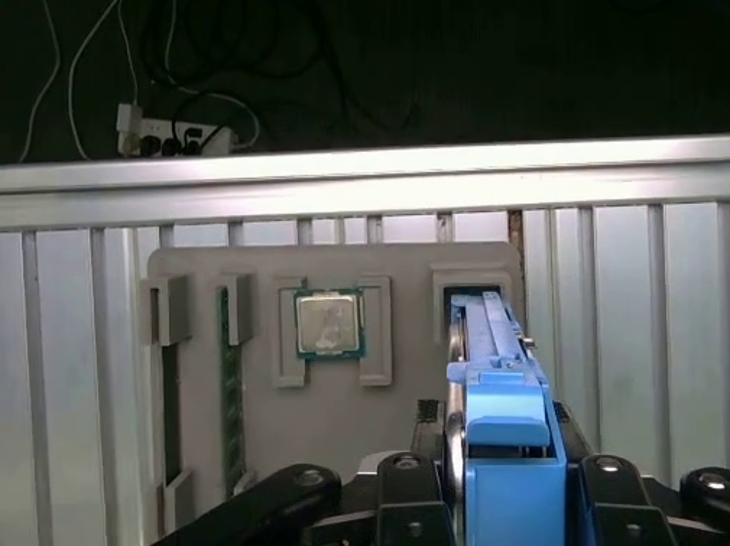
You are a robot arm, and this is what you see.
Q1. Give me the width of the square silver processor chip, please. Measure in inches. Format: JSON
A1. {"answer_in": 1.3}

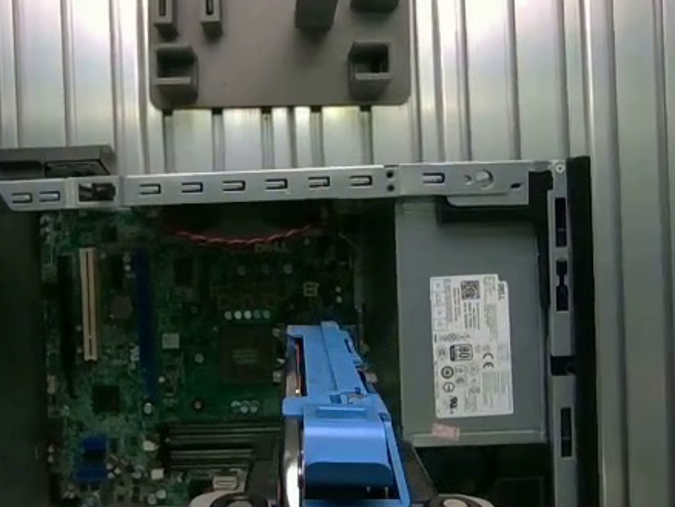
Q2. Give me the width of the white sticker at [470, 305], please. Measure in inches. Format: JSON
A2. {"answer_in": 1.6}

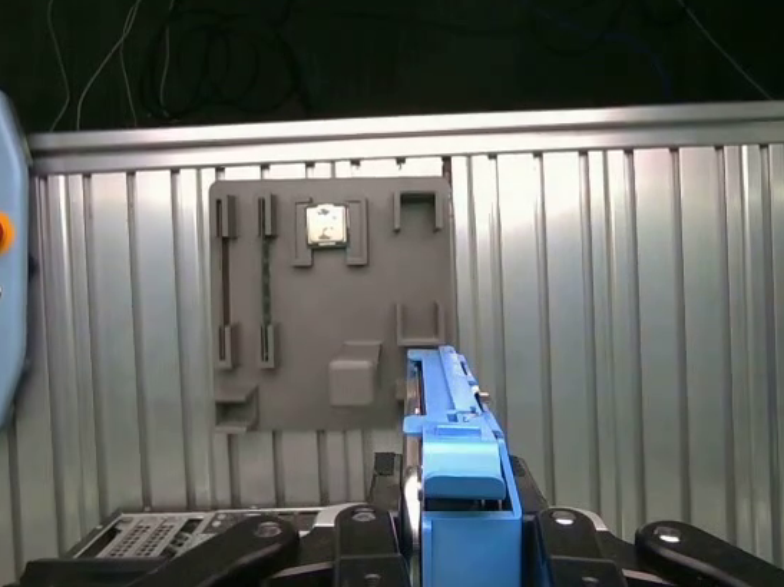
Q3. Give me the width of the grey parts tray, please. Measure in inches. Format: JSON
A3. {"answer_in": 8.1}

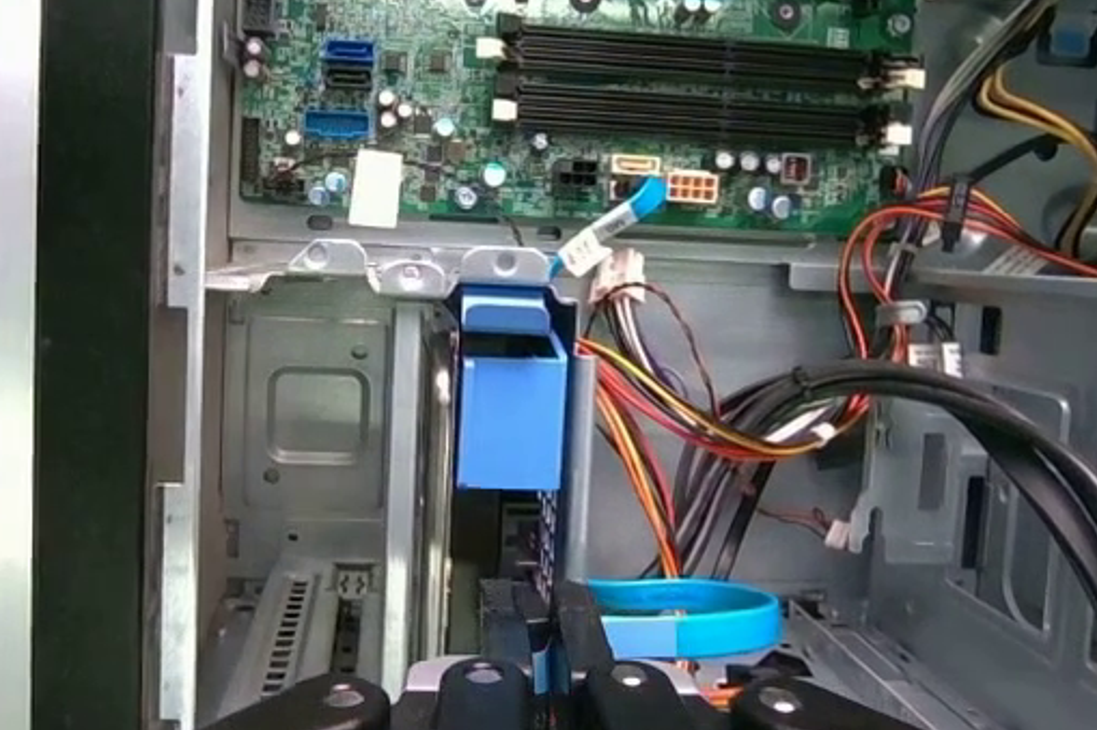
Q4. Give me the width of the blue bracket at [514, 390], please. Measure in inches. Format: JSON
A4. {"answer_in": 0.9}

